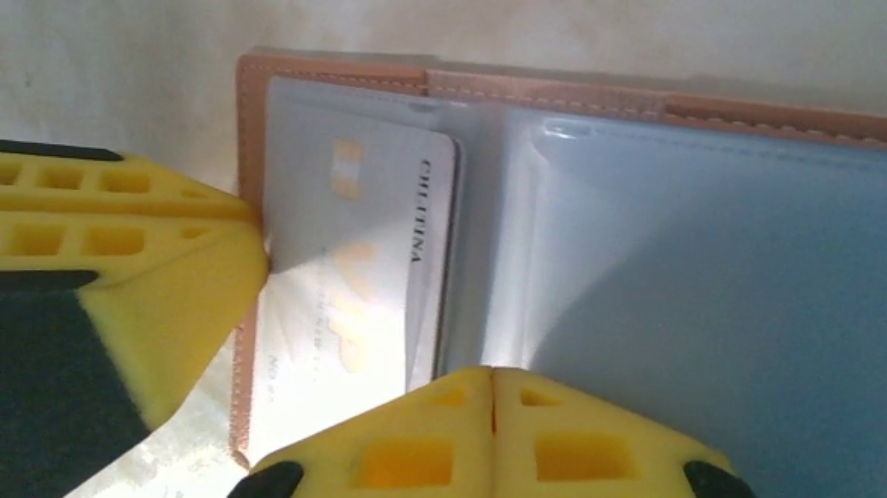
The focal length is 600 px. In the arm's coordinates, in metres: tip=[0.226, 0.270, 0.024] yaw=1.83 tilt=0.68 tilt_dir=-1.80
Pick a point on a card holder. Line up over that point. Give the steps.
Card holder: pixel (744, 272)
Spot straight below the gripper: (522, 375)
Error right in the picture ≈ 0.034 m
Error up in the picture ≈ 0.024 m
Picture right, in the arm's axes = (cos(yaw), sin(yaw)) = (cos(1.83), sin(1.83)) = (-0.256, 0.967)
Picture up, in the arm's axes = (-sin(yaw), cos(yaw)) = (-0.967, -0.256)
Move = error right × picture right + error up × picture up = 0.034 × (-0.256, 0.967) + 0.024 × (-0.967, -0.256) = (-0.032, 0.027) m
Goal = tip + move = (0.226, 0.270) + (-0.032, 0.027) = (0.194, 0.297) m
Distance to move = √((-0.032)² + 0.027²) = 0.042 m
Lined up before the move (within 0.02 m)? 0.042 ≥ 0.02, so no
